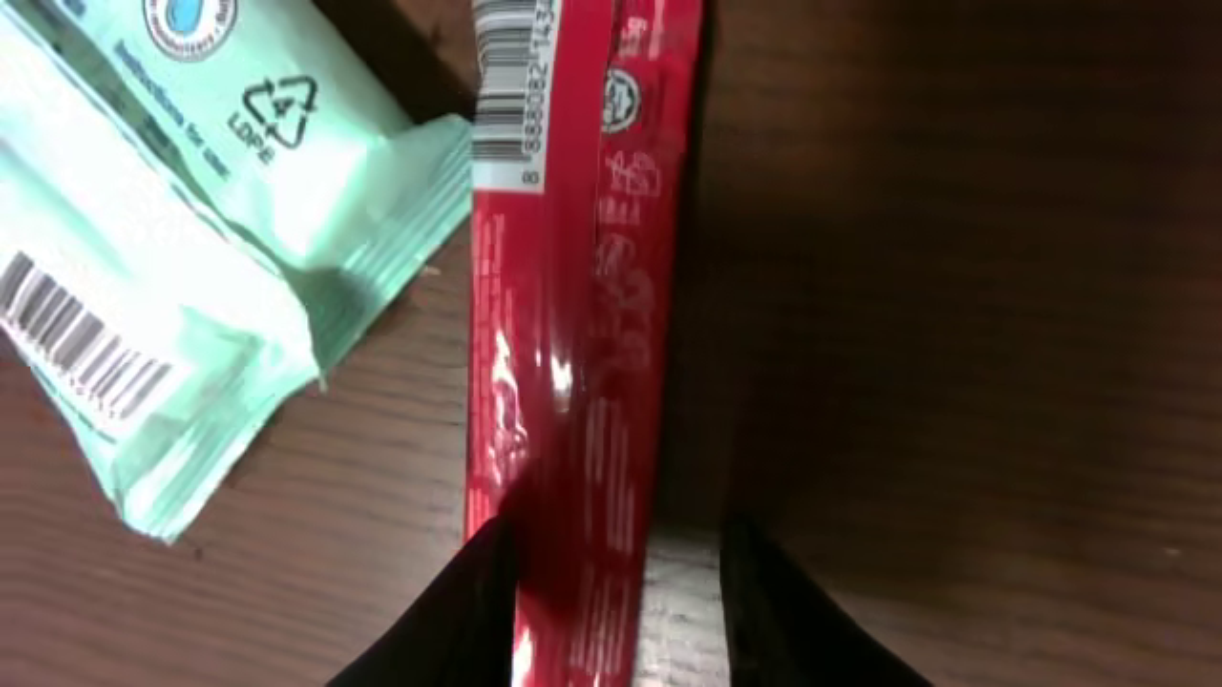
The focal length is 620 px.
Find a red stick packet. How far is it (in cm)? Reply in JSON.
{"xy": [587, 63], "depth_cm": 8.0}
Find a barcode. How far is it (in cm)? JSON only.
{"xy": [111, 373], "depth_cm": 8.8}
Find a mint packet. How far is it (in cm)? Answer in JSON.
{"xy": [231, 207], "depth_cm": 8.1}
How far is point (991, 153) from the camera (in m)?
0.084
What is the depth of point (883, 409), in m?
0.092
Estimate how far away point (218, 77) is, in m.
0.079
